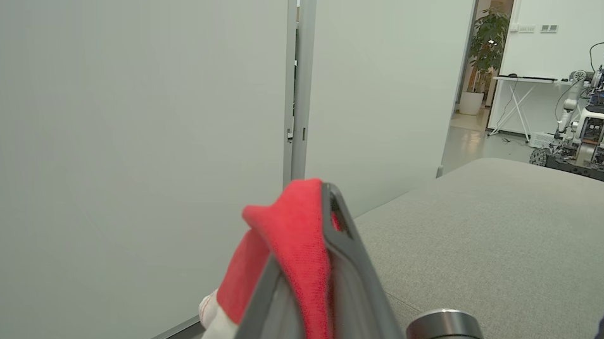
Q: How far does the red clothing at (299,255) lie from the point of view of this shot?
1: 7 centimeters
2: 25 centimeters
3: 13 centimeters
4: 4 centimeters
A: 1
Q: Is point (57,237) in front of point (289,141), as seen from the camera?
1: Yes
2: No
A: 1
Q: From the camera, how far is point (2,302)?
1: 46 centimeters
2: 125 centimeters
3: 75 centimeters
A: 1
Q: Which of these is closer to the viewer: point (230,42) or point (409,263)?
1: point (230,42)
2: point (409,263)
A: 2
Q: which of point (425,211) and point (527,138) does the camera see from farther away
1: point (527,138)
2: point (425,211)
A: 1
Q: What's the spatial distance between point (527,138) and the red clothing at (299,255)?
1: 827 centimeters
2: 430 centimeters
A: 2
